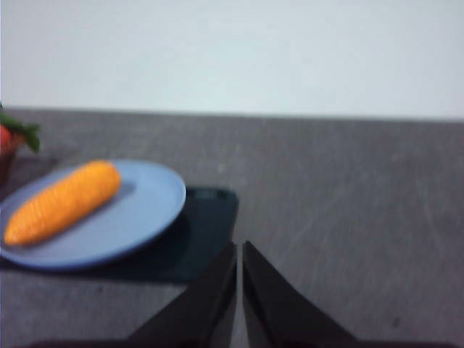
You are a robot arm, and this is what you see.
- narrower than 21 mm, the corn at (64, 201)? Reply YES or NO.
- NO
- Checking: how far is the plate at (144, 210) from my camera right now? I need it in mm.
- 386 mm
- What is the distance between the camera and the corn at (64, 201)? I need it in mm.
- 338 mm
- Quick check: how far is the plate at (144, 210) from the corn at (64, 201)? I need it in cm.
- 8.5 cm
